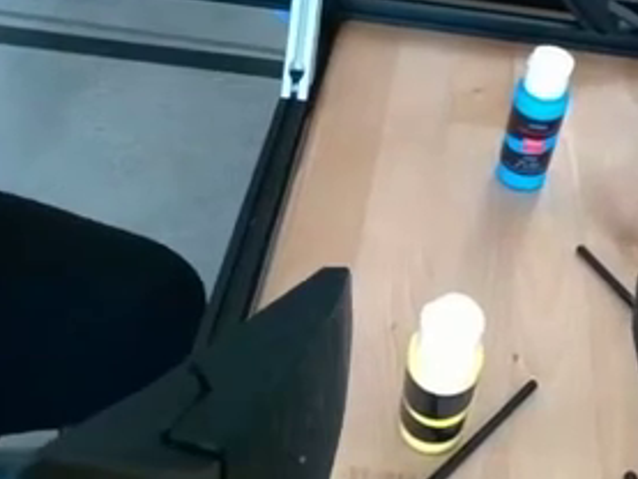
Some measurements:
**How about the yellow bottle at (443, 360), does it exceed 7.4 cm across?**
Nope

**What's the camera's distance to the yellow bottle at (443, 360) (cm)? Just the number.**
31.4

